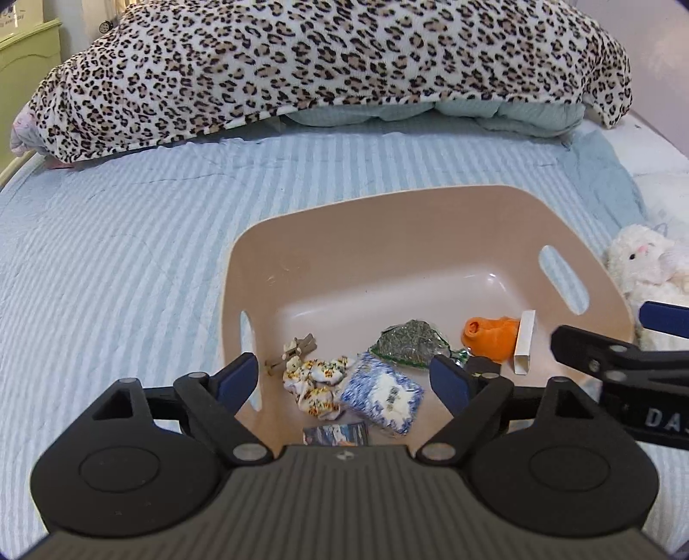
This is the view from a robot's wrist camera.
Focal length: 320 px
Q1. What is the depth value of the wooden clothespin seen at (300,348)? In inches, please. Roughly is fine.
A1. 11 in, roughly.

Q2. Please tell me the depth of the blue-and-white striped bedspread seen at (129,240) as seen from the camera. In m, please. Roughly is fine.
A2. That's 0.37 m.

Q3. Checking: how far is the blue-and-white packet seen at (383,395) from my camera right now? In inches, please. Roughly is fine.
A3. 9 in.

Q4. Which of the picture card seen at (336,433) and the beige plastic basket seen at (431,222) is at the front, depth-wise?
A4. The picture card is nearer the lens.

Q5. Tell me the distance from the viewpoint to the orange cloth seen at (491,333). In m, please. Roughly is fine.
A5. It's roughly 0.27 m from the lens.

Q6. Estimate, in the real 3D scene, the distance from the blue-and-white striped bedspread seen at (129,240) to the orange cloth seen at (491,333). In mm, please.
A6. Roughly 462 mm.

